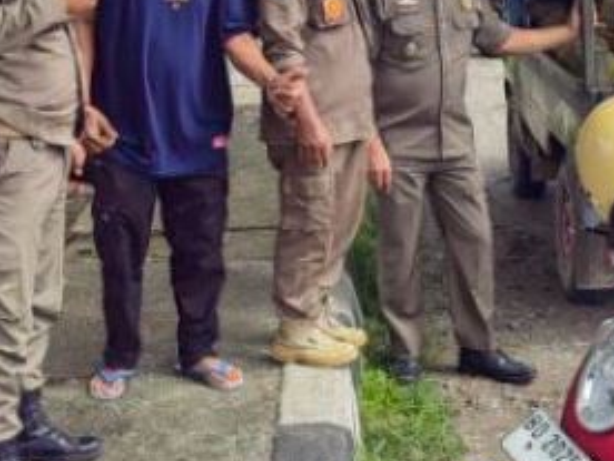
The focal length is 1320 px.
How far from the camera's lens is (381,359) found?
4.97m

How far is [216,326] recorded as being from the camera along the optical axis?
168 inches

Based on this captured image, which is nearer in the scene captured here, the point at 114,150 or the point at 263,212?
the point at 114,150

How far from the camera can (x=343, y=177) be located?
4277 mm

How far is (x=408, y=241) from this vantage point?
183 inches

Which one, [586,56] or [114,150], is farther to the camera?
[586,56]

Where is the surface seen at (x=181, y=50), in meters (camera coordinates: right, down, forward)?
(-0.36, -0.52, 3.81)

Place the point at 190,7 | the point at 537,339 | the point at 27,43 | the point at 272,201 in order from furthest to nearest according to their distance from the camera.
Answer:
the point at 272,201 → the point at 537,339 → the point at 190,7 → the point at 27,43

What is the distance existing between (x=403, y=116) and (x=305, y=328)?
2.73 ft

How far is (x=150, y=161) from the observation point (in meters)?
3.88

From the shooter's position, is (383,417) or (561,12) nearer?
(383,417)

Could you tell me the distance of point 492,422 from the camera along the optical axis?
4.67 metres

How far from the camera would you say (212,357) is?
4189 millimetres

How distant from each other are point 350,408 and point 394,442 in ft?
1.39

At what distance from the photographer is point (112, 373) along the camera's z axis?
4.10m

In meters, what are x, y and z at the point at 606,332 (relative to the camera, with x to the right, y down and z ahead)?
(0.62, 0.21, 2.68)

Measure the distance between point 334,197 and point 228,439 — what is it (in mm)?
917

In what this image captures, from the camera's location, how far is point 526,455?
8.85ft

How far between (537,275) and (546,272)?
0.21 feet

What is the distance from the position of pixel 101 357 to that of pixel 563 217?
84.6 inches

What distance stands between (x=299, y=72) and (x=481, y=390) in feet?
5.18

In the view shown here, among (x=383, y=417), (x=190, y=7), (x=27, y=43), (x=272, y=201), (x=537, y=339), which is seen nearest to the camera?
(x=27, y=43)

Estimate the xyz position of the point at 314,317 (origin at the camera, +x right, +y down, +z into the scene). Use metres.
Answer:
(0.03, 0.28, 4.28)
